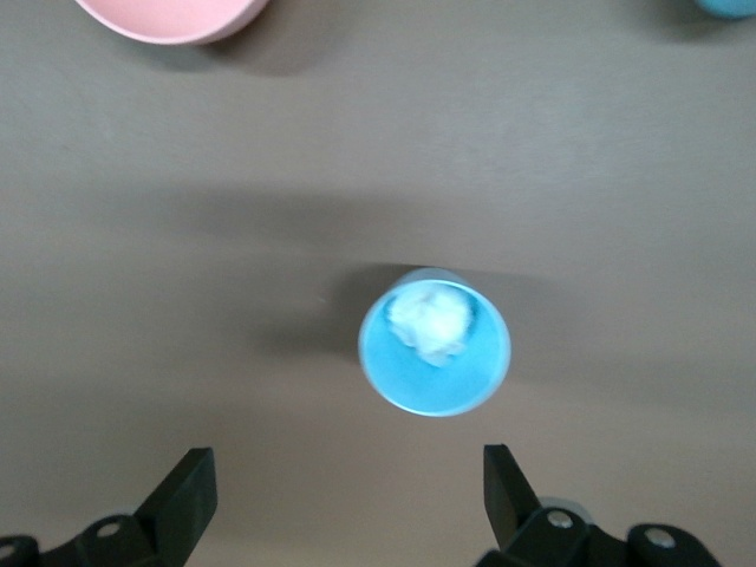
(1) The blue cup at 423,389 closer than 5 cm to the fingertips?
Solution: no
